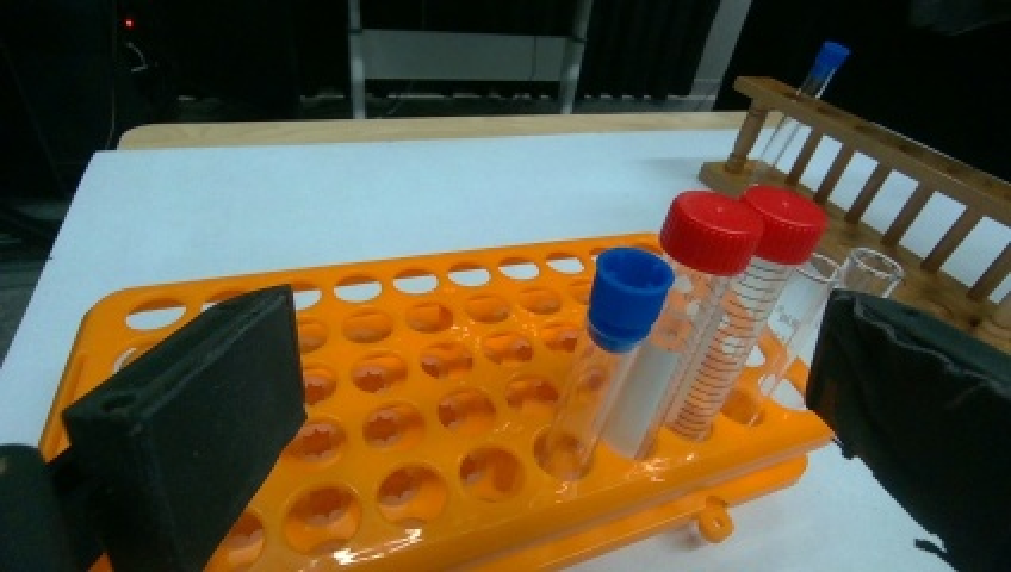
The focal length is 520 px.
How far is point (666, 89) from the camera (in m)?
2.64
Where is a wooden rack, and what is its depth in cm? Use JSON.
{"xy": [957, 301], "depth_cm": 31.1}
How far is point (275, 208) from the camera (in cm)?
32.2
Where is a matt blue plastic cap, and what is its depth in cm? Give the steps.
Position in the image: (633, 280)
Edges: (603, 347), (643, 250)
Apparent size = sqrt((643 - 603)^2 + (347 - 250)^2) = 105 px
Actual size: about 2.3 cm
Depth = focal length * actual size / apparent size = 520 * 2.3 / 105 = 11.4 cm
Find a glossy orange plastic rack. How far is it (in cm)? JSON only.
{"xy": [408, 487], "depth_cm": 14.3}
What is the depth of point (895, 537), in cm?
19.8
